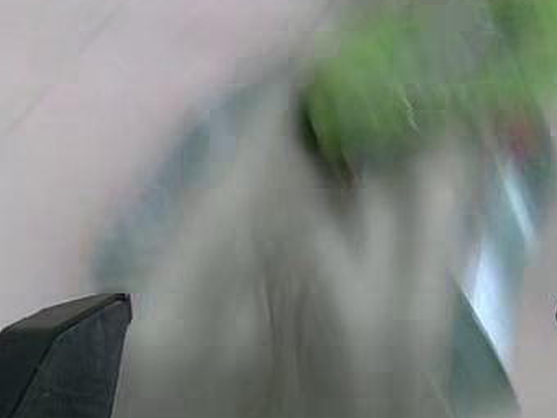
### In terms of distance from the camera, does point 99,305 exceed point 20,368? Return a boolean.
true

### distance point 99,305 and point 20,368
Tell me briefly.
Best guess: 0.023 metres.

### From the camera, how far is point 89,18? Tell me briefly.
That's 0.485 metres.

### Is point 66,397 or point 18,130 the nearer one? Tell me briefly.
Point 66,397 is nearer the lens.

